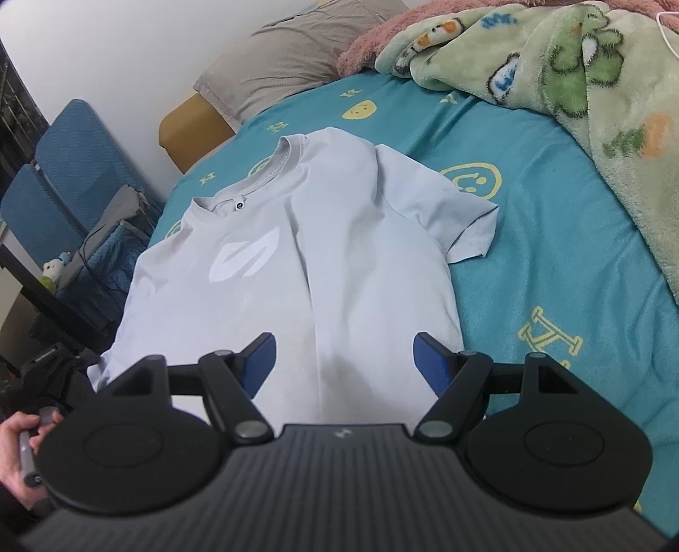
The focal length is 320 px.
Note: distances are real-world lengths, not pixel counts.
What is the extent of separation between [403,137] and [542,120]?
0.636 ft

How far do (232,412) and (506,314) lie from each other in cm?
18.7

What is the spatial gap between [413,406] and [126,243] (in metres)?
0.951

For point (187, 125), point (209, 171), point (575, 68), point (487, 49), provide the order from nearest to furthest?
point (575, 68) → point (487, 49) → point (209, 171) → point (187, 125)

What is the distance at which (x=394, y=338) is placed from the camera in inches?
7.73

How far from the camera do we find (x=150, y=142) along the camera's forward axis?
0.976m

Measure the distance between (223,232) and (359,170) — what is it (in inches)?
8.47

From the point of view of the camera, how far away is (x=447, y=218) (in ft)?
0.790

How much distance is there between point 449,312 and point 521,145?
0.797 feet

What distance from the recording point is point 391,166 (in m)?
0.321

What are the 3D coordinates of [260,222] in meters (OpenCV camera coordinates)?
(-0.102, -0.050, 0.373)

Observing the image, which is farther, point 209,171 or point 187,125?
point 187,125

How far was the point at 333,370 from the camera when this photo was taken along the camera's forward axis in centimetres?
19.7

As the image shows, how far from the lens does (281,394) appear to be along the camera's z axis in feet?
0.644

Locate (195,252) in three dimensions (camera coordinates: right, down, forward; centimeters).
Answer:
(-20.9, -1.5, 40.8)

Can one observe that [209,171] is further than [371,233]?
Yes

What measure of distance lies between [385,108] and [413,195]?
0.322m

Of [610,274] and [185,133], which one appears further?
[185,133]

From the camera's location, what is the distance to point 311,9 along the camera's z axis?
739mm

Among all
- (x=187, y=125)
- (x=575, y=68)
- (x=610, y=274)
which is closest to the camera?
(x=610, y=274)

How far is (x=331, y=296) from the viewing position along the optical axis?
0.759ft

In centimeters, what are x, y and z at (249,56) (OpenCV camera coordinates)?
(-27.6, -59.7, 74.0)

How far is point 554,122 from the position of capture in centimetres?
29.5
